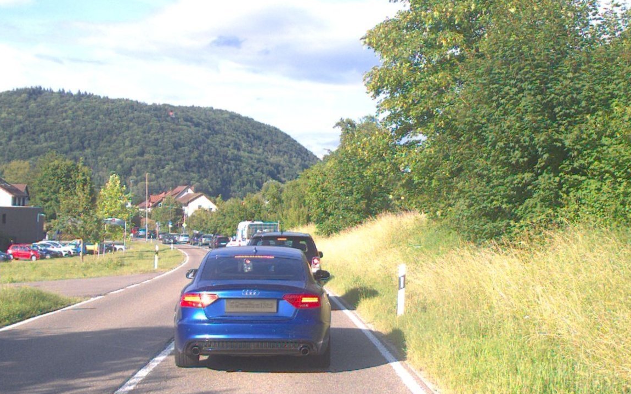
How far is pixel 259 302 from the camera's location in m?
9.67

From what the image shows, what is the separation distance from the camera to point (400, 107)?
30111 millimetres

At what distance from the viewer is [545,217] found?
2303 centimetres

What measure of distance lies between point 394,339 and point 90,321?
18.2 feet

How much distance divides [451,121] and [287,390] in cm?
2163

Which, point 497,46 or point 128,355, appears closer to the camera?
point 128,355

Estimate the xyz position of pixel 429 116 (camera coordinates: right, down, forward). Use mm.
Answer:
(4341, -2893, 33709)

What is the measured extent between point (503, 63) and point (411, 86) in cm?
440

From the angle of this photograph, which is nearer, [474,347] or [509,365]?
[509,365]

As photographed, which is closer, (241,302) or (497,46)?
(241,302)

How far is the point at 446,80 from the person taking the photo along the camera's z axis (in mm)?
30903

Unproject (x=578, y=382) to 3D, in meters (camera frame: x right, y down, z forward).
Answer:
(2.46, 1.66, 8.19)

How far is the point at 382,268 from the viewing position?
28.7m

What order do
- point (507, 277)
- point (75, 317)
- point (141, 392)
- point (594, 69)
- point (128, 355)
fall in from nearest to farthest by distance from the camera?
point (141, 392) < point (128, 355) < point (507, 277) < point (75, 317) < point (594, 69)

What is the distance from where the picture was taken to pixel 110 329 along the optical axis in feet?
47.7

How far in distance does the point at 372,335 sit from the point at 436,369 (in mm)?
4233

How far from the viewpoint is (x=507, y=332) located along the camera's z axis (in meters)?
11.0

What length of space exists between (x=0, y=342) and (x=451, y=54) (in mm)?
21253

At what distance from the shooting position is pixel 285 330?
9452mm

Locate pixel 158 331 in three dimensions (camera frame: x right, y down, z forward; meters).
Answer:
(-2.53, 2.08, 14.32)

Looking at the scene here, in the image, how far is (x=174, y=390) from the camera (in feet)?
28.9

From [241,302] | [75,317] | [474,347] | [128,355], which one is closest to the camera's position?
[241,302]

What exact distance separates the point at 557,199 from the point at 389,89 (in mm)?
8865
